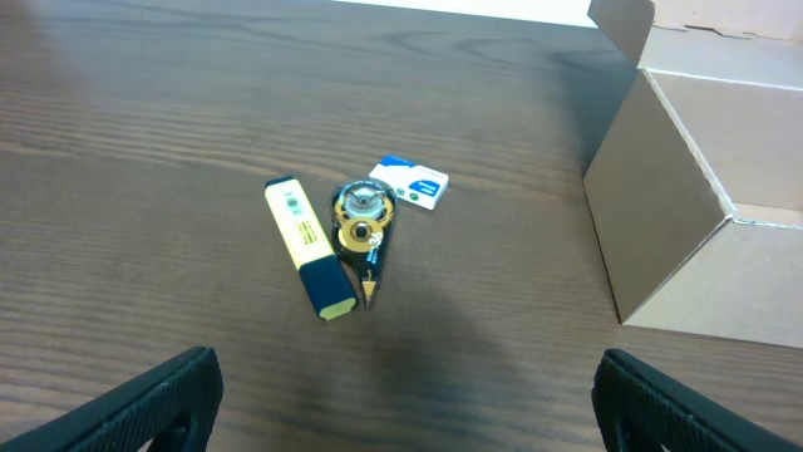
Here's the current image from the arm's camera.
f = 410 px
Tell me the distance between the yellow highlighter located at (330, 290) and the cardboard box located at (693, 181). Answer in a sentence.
The direct distance between the yellow highlighter located at (330, 290) and the cardboard box located at (693, 181) works out to 199 millimeters.

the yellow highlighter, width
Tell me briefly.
The estimated width of the yellow highlighter is 24 millimeters.

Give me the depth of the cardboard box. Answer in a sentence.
The picture puts the cardboard box at a depth of 202 millimeters.

